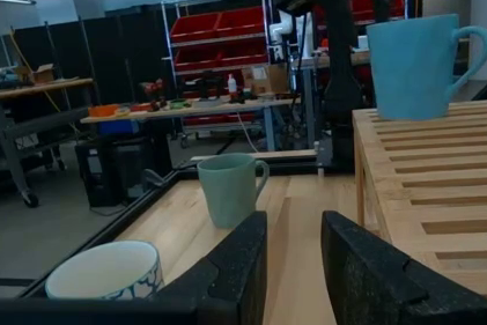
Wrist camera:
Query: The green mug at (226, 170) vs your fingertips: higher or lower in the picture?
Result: The green mug at (226, 170) is higher in the picture.
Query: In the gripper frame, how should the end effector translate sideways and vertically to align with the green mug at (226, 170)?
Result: It's 7.0 cm to the left and 13.3 cm down in the gripper's frame.
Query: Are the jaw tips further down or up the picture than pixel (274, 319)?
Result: The jaw tips are further up in the picture.
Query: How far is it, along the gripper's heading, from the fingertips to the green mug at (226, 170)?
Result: About 41.0 cm.
